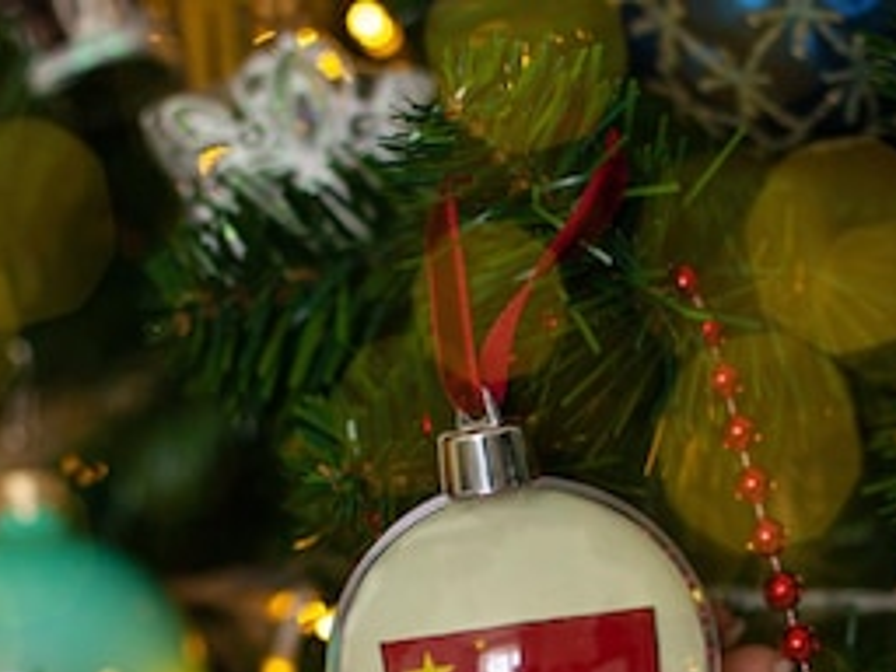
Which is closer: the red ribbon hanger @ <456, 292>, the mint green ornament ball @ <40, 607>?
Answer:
The red ribbon hanger is in front.
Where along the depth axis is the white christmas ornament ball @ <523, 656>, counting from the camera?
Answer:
Somewhere near 73.5 cm.
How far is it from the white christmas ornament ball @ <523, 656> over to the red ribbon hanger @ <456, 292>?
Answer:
It comes to 7.7 cm.
